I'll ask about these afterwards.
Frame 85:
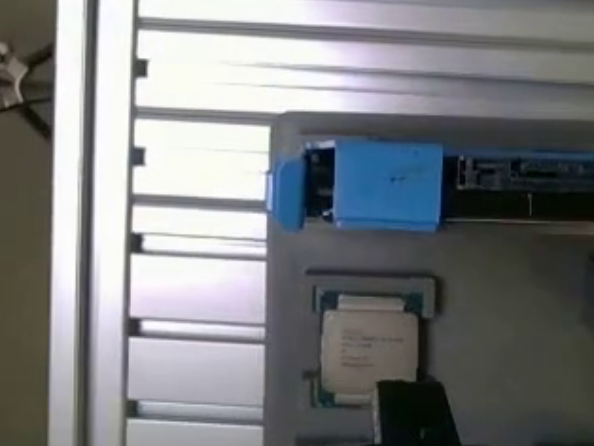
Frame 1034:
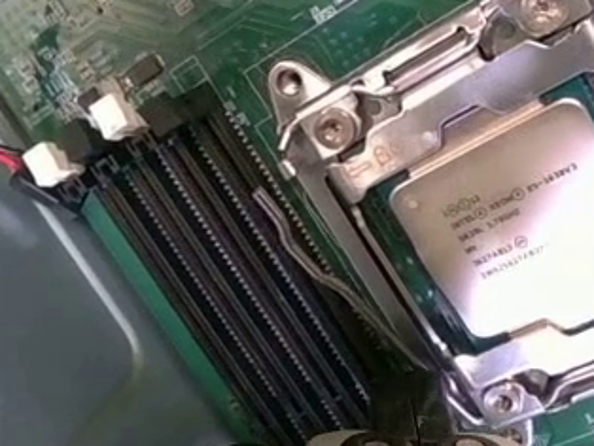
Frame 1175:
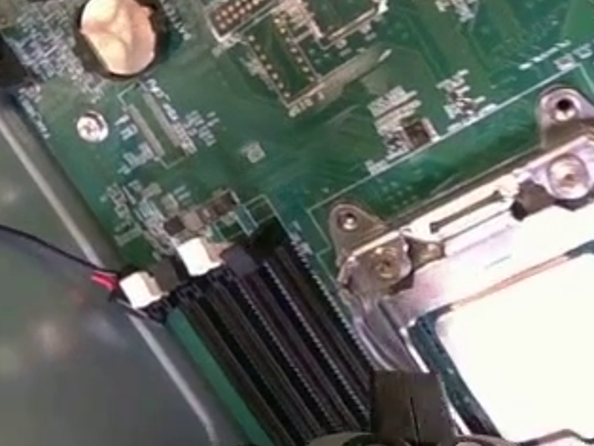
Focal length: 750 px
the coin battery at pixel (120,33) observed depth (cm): 17.7
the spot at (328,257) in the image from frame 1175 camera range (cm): 18.7
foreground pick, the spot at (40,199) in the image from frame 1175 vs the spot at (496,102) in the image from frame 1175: spot at (496,102) in the image from frame 1175
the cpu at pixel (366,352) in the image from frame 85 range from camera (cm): 31.9
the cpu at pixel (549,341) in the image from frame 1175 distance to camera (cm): 16.6
